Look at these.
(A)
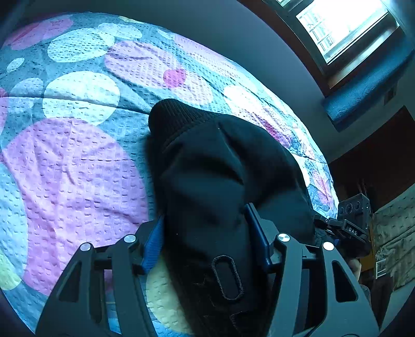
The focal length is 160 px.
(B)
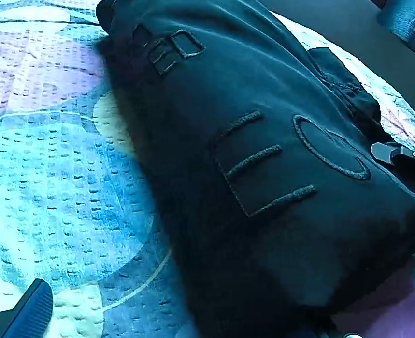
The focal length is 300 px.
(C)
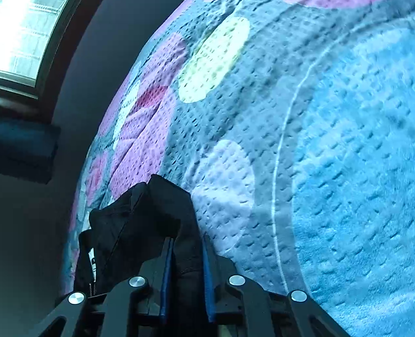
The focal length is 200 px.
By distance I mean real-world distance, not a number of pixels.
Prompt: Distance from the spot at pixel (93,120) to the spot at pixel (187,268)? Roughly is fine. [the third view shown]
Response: 72 centimeters.

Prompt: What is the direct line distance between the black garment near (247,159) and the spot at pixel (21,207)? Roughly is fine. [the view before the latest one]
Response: 11 centimeters.

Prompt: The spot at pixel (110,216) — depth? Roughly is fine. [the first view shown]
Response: 10 centimeters.

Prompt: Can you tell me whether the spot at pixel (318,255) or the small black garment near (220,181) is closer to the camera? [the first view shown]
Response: The spot at pixel (318,255).

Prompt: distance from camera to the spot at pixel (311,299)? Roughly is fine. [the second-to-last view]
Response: 9 centimeters.

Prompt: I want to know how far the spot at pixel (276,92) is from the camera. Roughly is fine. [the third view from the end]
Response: 68 centimeters.

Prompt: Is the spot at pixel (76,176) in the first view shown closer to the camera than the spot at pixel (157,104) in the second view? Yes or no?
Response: Yes.

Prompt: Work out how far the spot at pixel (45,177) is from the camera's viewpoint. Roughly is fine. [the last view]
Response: 58 centimeters.

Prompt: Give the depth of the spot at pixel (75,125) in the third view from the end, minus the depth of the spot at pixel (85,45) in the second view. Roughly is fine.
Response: -16 centimeters.

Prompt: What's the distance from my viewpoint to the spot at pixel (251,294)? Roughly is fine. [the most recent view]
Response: 6 centimeters.

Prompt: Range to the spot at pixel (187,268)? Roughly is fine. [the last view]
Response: 9 centimeters.

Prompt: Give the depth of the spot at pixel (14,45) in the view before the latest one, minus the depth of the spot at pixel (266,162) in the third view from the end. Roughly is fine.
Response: 9 centimeters.

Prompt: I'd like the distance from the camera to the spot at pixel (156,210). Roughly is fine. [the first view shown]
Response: 12 centimeters.

